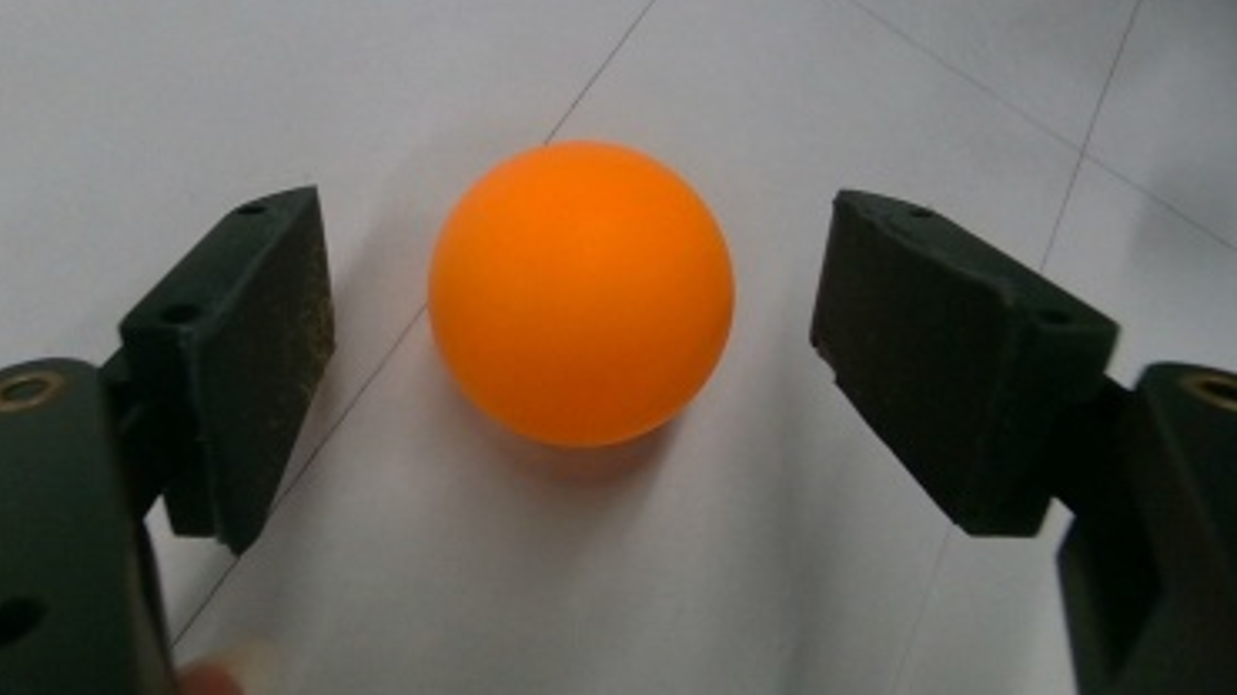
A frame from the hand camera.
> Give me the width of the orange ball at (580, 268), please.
Approximately 3.7 centimetres.
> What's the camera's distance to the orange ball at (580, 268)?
Approximately 8.0 centimetres.
